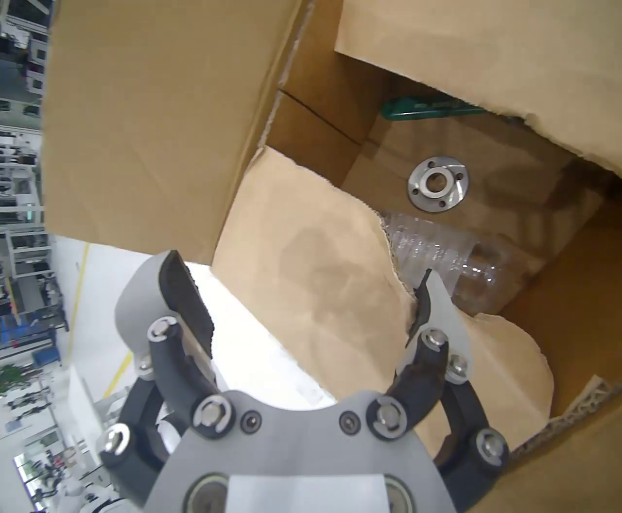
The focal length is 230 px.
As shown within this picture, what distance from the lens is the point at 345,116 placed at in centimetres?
21.8

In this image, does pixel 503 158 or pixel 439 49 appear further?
pixel 503 158

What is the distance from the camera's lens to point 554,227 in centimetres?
19.3

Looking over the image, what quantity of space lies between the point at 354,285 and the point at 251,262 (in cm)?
8.2

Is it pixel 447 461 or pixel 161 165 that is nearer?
pixel 447 461

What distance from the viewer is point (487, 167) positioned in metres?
0.214

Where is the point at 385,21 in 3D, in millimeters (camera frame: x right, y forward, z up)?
(51, 131, 145)

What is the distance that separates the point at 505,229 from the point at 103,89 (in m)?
0.334

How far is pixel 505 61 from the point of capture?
0.336 feet

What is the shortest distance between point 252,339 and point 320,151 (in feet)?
1.154

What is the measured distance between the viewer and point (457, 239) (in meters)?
0.237

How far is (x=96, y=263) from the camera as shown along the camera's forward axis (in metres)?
2.521

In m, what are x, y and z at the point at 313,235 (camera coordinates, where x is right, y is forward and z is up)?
(0.007, 0.145, 0.014)

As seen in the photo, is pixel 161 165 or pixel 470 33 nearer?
pixel 470 33

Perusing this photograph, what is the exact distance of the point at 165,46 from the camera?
0.411 feet

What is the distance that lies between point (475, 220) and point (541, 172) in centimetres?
6.7

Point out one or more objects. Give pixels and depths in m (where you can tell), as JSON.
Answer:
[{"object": "clear plastic bottle", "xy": [438, 252]}, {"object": "round metal flange", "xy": [438, 183], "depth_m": 0.239}]

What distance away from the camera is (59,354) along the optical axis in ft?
14.277
